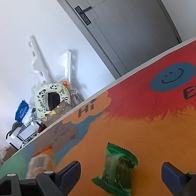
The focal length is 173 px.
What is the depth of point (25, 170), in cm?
38.3
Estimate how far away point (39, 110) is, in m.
1.573
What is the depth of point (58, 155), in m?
0.338
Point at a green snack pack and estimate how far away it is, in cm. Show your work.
Pixel: (118, 171)
Opposite edges: (109, 193), (128, 150)
Span in pixels = sqrt((128 - 109)^2 + (193 - 150)^2) = 47 px
Real span: about 5.2 cm
Distance = focal length * real span / span in pixels = 173 * 5.2 / 47 = 19.1 cm
